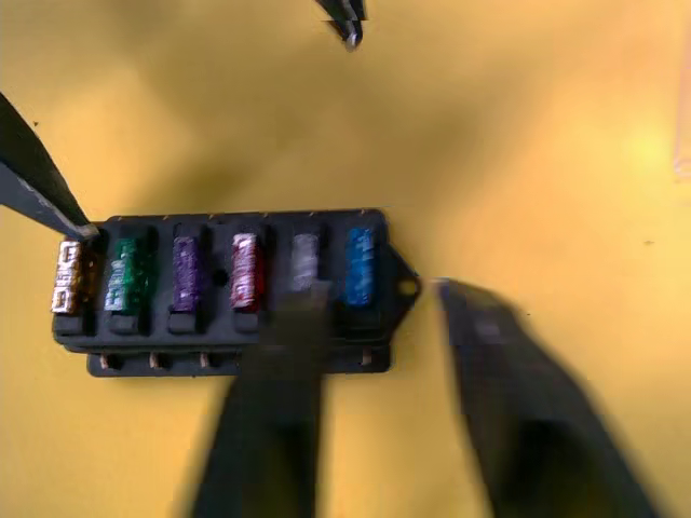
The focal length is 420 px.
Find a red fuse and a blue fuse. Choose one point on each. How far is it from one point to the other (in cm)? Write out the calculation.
Red fuse: at (248, 275), depth: about 11.4 cm
Blue fuse: at (358, 294), depth: about 11.3 cm
Offset across the image: about 3.0 cm
Depth offset = 11.4 - 11.3 = 0.1 cm
Total distance = sqrt(offset across the image^2 + depth offset^2) = sqrt(3.0^2 + 0.1^2) = 3.0 cm
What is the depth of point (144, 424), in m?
0.133
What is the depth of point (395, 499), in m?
0.107
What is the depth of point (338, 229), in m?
0.122
